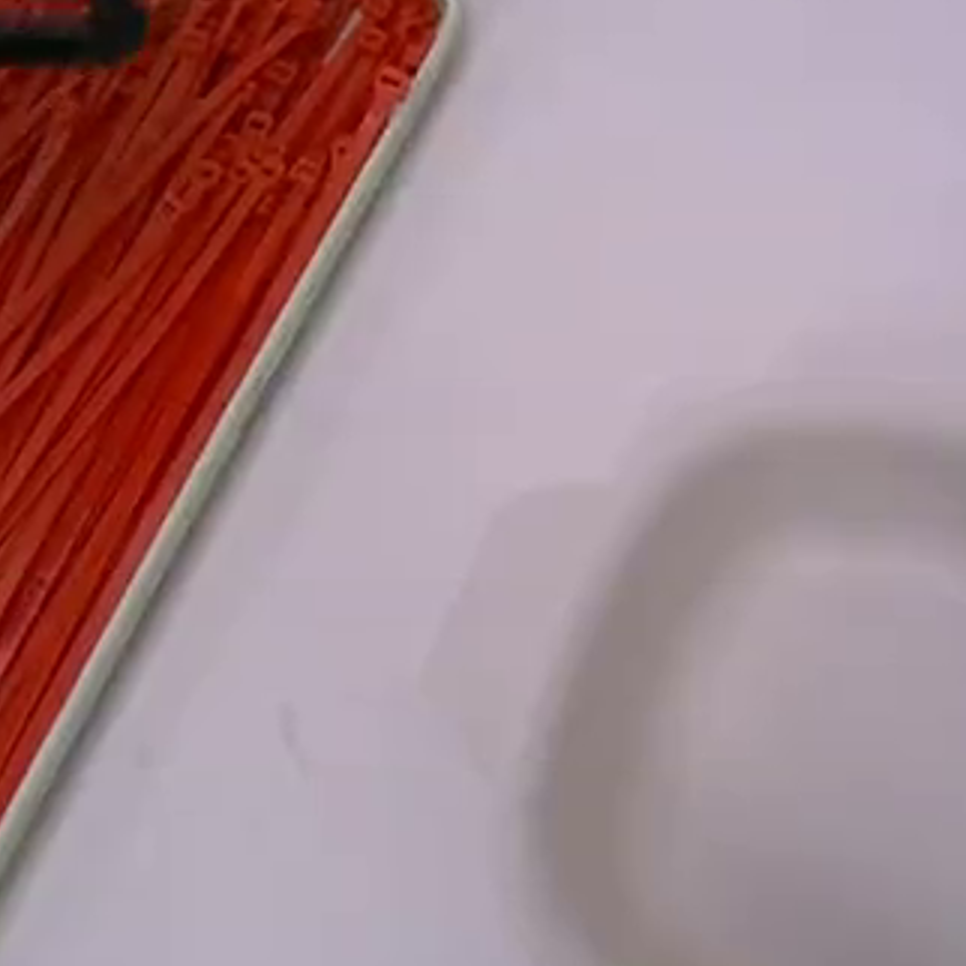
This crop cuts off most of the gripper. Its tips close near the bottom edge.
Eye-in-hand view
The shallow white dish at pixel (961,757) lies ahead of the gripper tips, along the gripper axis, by 13.3 centimeters.
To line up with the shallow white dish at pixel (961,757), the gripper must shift right.
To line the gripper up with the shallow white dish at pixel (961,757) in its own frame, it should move 9.5 centimeters right and 8.8 centimeters down.
